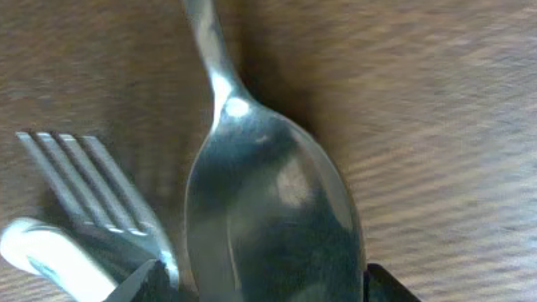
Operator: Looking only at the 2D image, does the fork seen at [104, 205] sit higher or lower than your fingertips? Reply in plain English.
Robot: The fork seen at [104, 205] is higher in the 2D image.
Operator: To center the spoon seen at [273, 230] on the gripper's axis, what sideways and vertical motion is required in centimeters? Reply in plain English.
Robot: Jog 0.3 cm right and 1.0 cm up.
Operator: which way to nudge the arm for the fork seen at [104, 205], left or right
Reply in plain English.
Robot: Left for the fork seen at [104, 205].
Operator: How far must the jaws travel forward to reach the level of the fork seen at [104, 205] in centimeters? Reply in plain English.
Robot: I'd say 2.5 cm.
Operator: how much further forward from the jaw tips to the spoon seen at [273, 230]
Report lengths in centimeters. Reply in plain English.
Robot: Approx. 0.6 cm.
